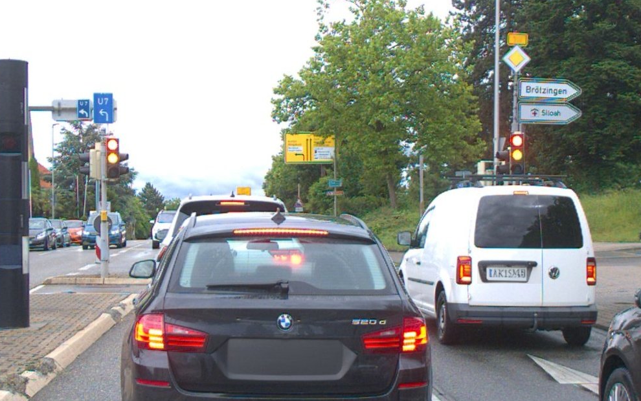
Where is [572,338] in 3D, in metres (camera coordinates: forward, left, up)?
(12.05, -2.86, -1.49)

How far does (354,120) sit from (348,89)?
73.7 inches

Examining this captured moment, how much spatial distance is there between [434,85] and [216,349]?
54.7 metres

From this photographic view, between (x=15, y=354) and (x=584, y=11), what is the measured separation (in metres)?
53.8

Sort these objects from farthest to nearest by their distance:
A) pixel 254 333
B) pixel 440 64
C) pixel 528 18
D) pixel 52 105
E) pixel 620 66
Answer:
pixel 528 18 > pixel 620 66 > pixel 440 64 > pixel 52 105 > pixel 254 333

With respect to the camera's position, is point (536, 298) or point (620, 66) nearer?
point (536, 298)

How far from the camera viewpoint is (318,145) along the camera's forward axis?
70.6m

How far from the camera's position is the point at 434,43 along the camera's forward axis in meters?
53.1

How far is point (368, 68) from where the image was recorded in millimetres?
53526

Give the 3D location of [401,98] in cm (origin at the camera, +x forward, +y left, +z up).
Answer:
(5287, -402, 486)

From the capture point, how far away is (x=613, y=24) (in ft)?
192

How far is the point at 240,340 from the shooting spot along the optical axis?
536cm

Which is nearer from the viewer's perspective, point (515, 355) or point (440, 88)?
point (515, 355)

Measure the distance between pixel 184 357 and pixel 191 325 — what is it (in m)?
0.16

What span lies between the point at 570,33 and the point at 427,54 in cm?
945

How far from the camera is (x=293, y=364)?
17.9 feet

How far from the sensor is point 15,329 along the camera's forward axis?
11967mm

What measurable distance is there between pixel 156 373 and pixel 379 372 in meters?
1.16

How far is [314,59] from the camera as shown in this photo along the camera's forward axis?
56298 millimetres

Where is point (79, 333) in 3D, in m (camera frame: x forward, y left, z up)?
(11.64, 2.71, -1.43)

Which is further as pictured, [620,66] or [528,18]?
[528,18]

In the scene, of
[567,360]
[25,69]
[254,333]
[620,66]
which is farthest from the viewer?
[620,66]

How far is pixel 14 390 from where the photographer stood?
8.04 m
